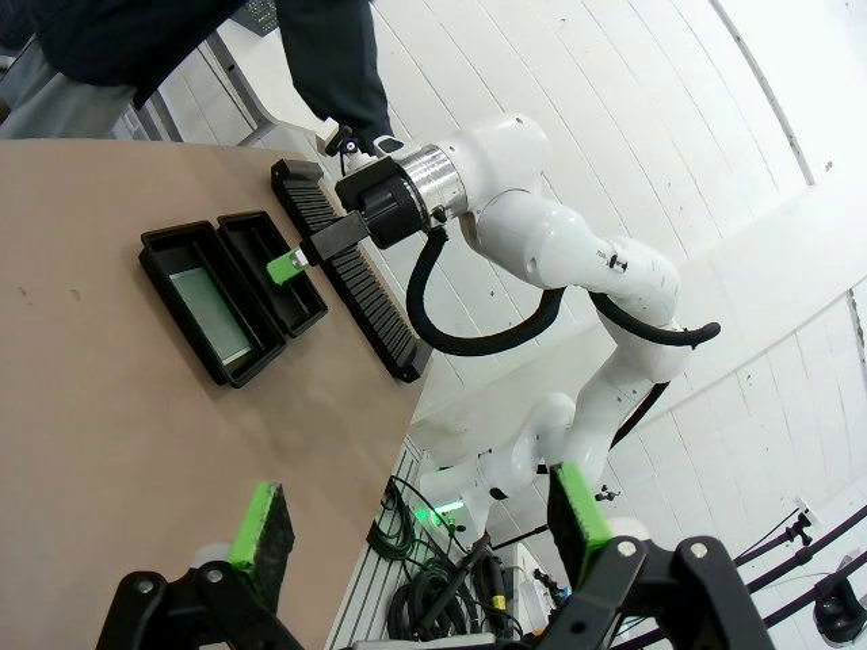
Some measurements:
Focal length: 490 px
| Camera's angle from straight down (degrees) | 75 |
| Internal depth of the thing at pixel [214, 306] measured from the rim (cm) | 3 |
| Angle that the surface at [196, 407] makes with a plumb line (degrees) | 90 |
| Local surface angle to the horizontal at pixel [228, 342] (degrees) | 0 |
